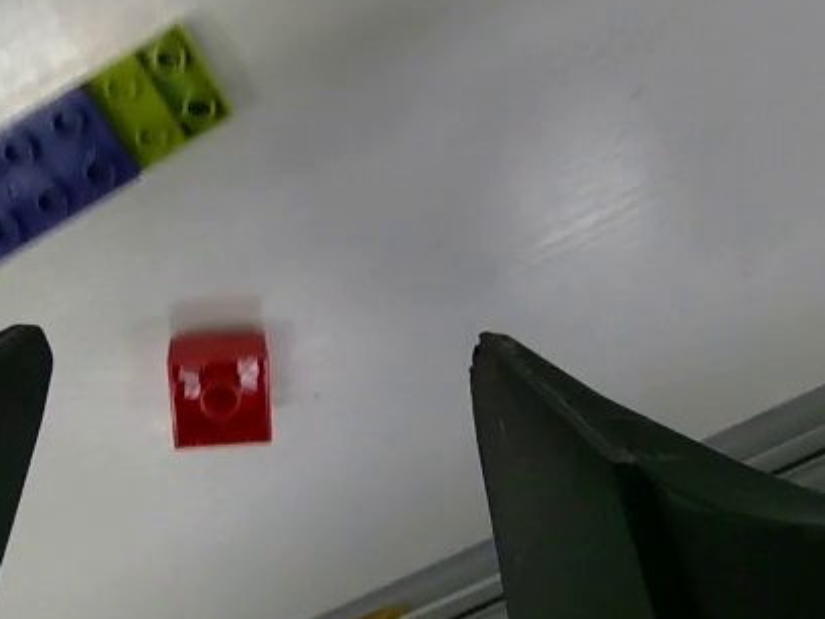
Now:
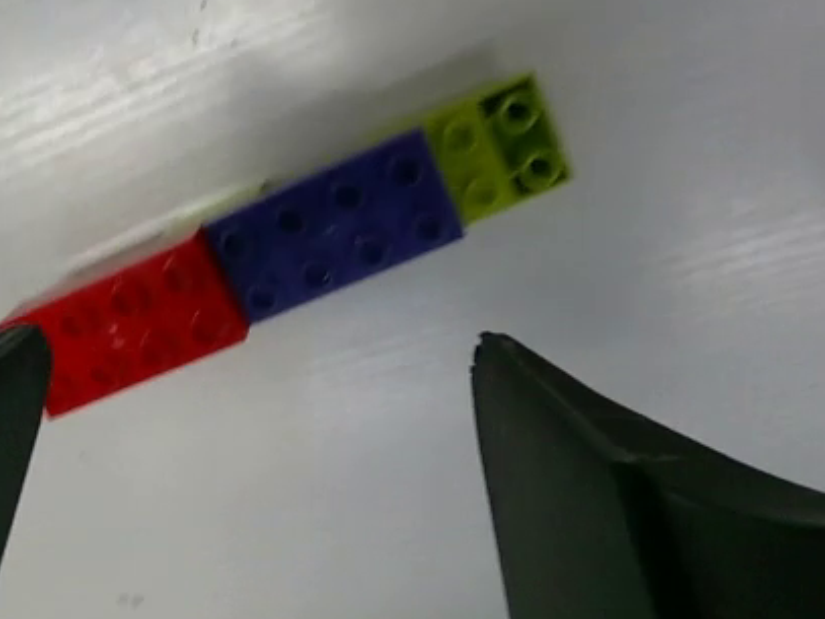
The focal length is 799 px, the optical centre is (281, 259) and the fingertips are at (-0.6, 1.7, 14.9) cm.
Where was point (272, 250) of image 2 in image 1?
out of view
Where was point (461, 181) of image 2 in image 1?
[128, 127]
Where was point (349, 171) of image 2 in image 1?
[19, 130]
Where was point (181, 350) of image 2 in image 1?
out of view
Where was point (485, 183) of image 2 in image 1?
[151, 126]
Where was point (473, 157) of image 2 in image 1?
[137, 105]
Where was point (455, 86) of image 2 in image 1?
[118, 47]
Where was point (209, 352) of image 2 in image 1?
out of view
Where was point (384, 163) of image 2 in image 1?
[48, 117]
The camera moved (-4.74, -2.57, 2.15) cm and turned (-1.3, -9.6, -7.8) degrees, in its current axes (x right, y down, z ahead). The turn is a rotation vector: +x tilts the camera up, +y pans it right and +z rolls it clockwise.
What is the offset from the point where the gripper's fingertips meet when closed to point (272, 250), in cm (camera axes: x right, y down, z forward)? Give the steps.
Same point in image 1: out of view, so can't triangulate
Estimated depth: about 21.4 cm
Right of the camera = (x - centre x) * depth / focal length = (272 - 281) * 21.4 / 799 = -0.2 cm
Down from the camera = (y - centre y) * depth / focal length = (250 - 259) * 21.4 / 799 = -0.2 cm
Offset = (right, down, depth) - fingertips = (-0.2, -0.2, 21.4) - (-0.6, 1.7, 14.9) = (0.4, -1.9, 6.5) cm
Between the fingers? no
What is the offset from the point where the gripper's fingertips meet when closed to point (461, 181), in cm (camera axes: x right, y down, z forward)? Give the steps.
Same point in image 1: (128, 127)
Lens distortion: small
With the camera's turn undone = (128, 127) rotated by (1.3, 9.6, 7.8) degrees = (283, 100)
Disparity in x = 283 - 461 = -178 px
Pixels from centre = 283 - 281 = 2 px
Depth = (focal length * move right - pixels from centre * move ahead) / disparity = (799 * (-4.74) - 2 * 2.15) / (-178) = (-3787.26 - 4.3) / (-178) = -3791.56 / (-178) = 21.3 cm
Right of the camera = (x - centre x) * depth / focal length = (461 - 281) * 21.3 / 799 = 4.8 cm
Down from the camera = (y - centre y) * depth / focal length = (181 - 259) * 21.3 / 799 = -2.1 cm
Offset = (right, down, depth) - fingertips = (4.8, -2.1, 21.3) - (-0.6, 1.7, 14.9) = (5.4, -3.8, 6.4) cm
Between the fingers? no
